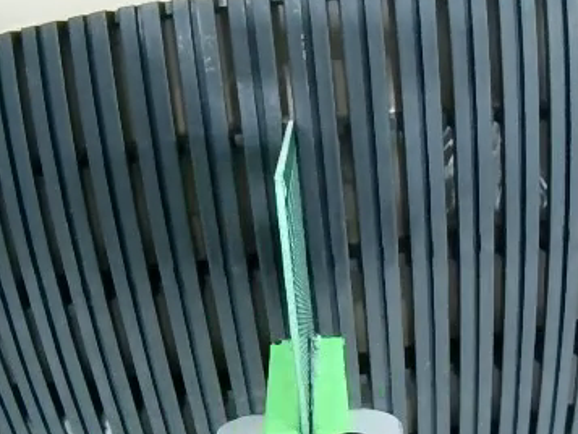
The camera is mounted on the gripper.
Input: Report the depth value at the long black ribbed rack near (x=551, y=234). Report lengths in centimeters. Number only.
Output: 18.0
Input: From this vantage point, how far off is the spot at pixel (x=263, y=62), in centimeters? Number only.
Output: 16.4
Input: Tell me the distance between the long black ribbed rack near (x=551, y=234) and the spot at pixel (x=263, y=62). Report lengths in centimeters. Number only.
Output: 10.8
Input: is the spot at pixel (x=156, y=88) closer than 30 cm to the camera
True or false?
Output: True.
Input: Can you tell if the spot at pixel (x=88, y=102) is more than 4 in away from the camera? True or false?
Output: True.
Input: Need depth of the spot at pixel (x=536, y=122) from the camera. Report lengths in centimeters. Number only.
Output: 16.9
